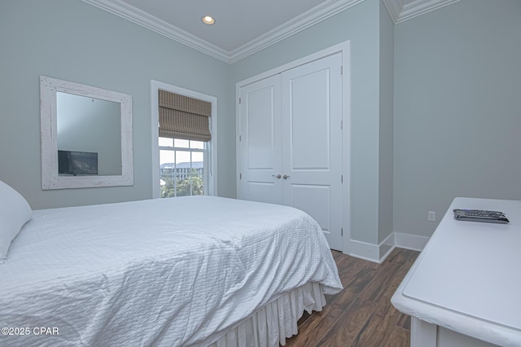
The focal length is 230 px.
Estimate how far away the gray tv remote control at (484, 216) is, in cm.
103.0
